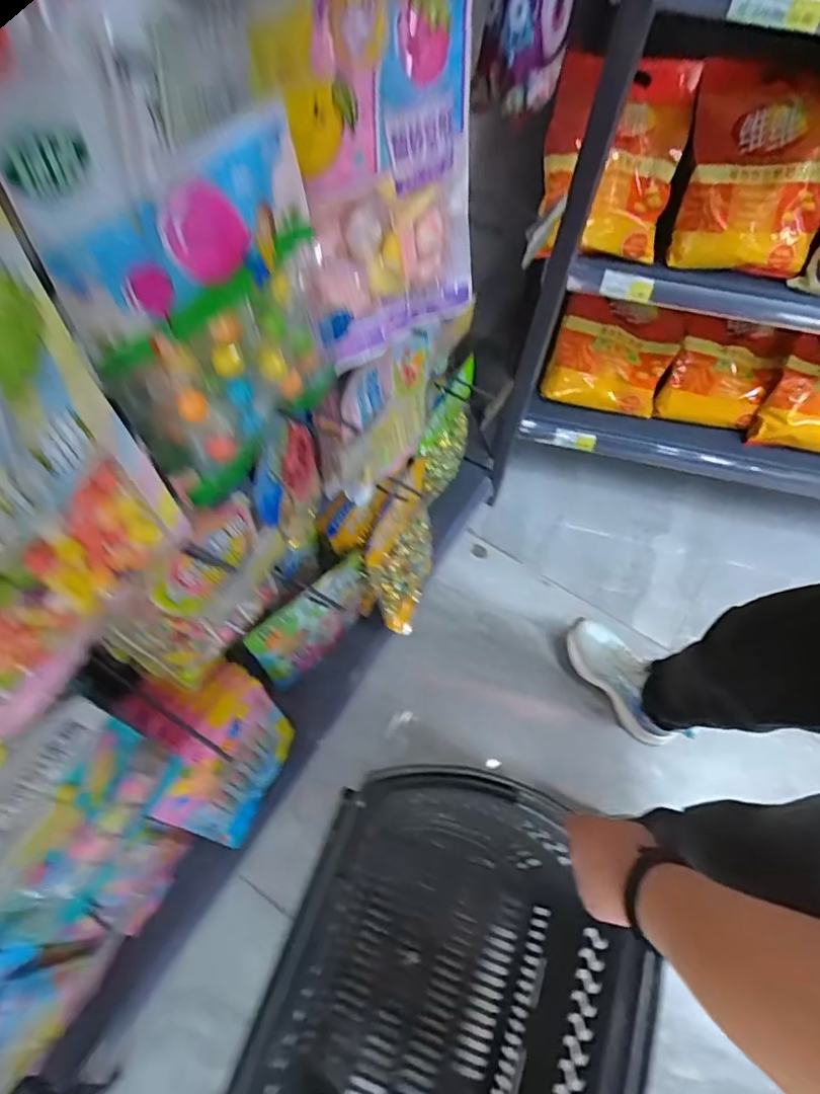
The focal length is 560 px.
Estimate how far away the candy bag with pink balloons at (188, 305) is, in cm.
35.4
